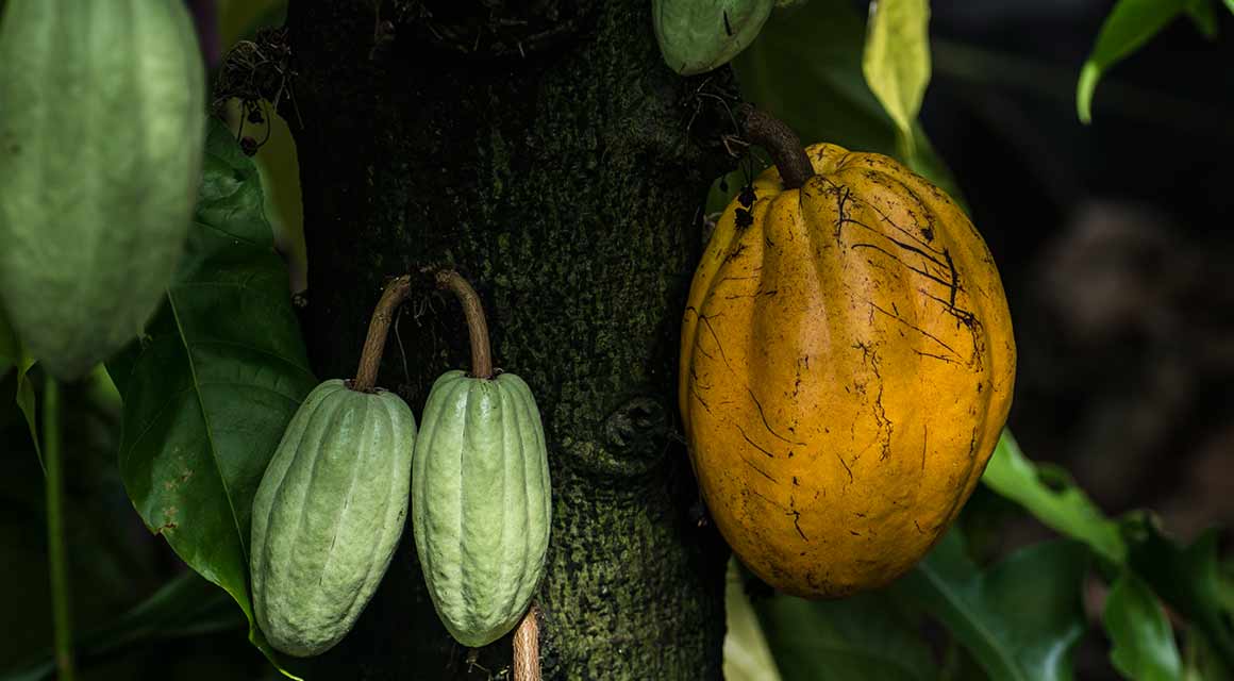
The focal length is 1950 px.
The green cacao pod @ (480, 502) closer than the spot at (107, 167)? No
Guess how far the cluster of two green pods @ (368, 510) is from the lens. I need it in inches. Tell me briefly. It's 26.8 in away.
In this photo, does the green pod hanging from trunk @ (330, 515) lie less than 36 in from the point the shot was taken from? Yes
Please compute the straight-line distance between the green cacao pod @ (480, 502) and the cluster of two green pods @ (368, 510). I need it in inches. Tell me briefly. The distance is about 1.6 in.
